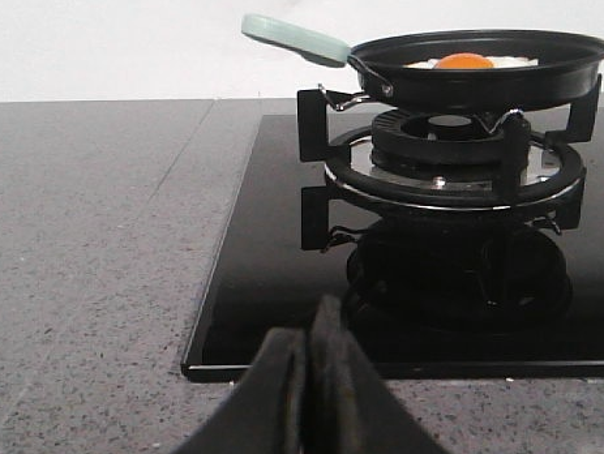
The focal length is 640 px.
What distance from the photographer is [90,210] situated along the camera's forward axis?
42.1 cm

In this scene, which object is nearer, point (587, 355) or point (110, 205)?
point (587, 355)

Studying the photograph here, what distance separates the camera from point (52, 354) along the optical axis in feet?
0.89

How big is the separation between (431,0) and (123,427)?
577mm

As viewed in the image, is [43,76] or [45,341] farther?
[43,76]

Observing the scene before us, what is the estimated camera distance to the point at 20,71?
71.2 centimetres

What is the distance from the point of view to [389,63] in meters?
0.47

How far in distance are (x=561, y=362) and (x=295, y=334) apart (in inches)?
6.68

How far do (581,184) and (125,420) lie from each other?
1.073 feet

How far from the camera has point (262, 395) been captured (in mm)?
92

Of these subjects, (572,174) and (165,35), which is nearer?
(572,174)

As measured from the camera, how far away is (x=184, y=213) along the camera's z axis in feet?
1.35

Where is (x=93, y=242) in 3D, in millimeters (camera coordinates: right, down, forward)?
(-121, 9, 376)

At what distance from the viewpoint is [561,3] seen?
672 millimetres

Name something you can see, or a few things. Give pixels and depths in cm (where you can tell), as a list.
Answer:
- pale green handle (292, 37): 34.9 cm
- black frying pan (485, 65)

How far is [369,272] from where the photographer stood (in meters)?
0.32

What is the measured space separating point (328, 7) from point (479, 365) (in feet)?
1.70

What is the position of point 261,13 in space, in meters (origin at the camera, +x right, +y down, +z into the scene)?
(-0.043, -0.226, 0.683)
